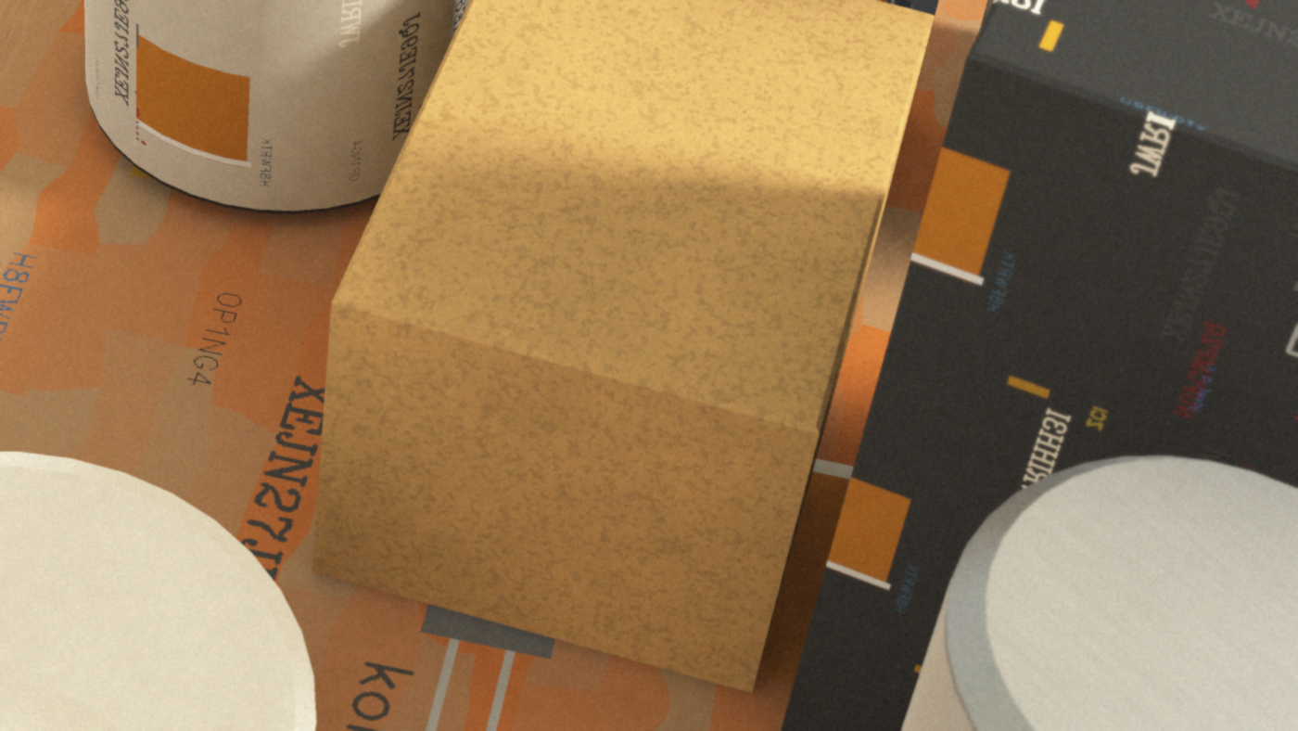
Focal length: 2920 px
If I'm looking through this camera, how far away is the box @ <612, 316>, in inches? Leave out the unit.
17.9
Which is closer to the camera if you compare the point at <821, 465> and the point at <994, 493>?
point at <994, 493>
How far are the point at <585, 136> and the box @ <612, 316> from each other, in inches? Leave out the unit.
1.6
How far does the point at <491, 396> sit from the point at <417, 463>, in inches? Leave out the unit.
0.9
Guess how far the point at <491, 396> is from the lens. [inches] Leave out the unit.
17.9
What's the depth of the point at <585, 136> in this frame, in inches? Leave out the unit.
18.9
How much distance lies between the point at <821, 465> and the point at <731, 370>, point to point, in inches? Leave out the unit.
3.3
